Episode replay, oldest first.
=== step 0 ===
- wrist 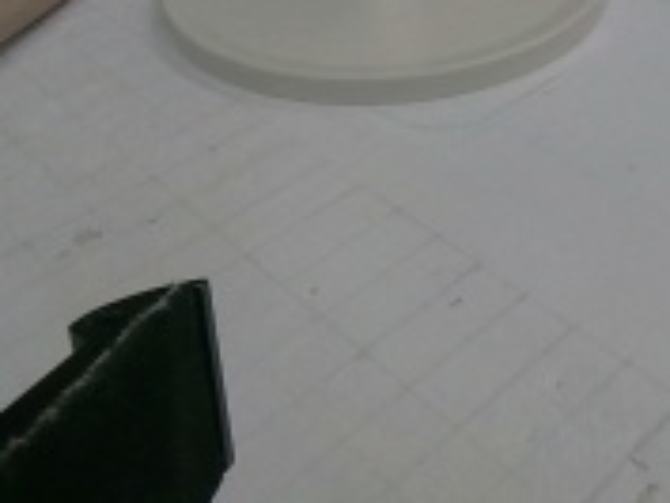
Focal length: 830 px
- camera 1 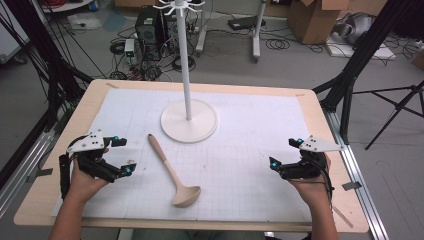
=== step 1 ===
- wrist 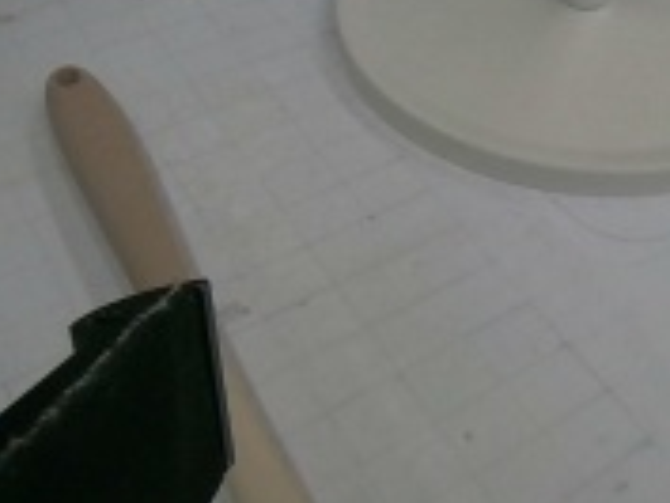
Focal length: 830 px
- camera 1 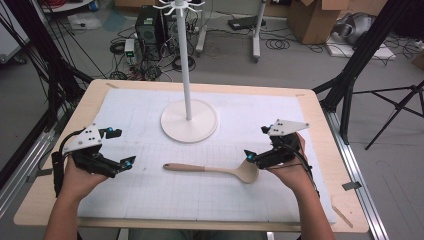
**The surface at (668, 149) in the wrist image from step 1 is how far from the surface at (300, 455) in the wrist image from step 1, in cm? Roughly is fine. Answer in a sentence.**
I'd say 16 cm.

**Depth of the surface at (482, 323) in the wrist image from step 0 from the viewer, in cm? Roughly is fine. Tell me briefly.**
24 cm.

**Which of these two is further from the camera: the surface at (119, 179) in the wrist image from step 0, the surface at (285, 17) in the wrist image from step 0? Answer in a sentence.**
The surface at (285, 17) in the wrist image from step 0 is further.

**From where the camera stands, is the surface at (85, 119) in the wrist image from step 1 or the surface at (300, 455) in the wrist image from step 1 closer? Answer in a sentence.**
The surface at (300, 455) in the wrist image from step 1 is nearer.

